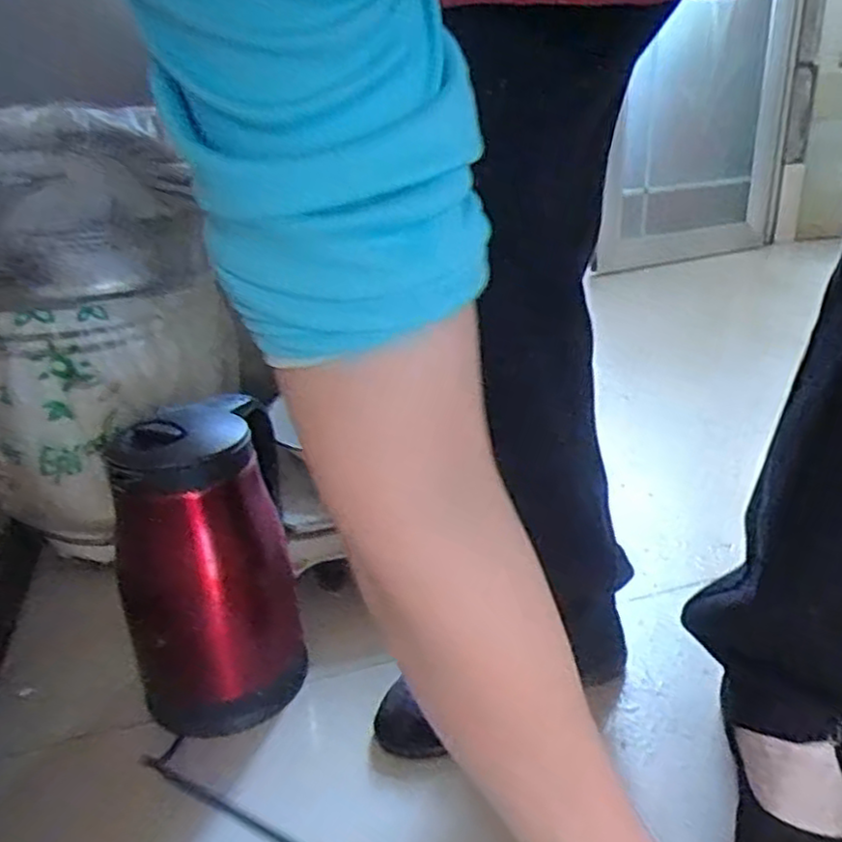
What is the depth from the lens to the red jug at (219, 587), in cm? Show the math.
Edge pixels: (176, 406), (234, 733)
Physical span across the view ≈ 28.9 cm
Span in the image = √((234 - 176)² + (733 - 406)²) = 332 px
Focal length ≈ 710 px
Distance = focal length · physical span / span in the image = 710 · 28.9 / 332 = 61.8 cm
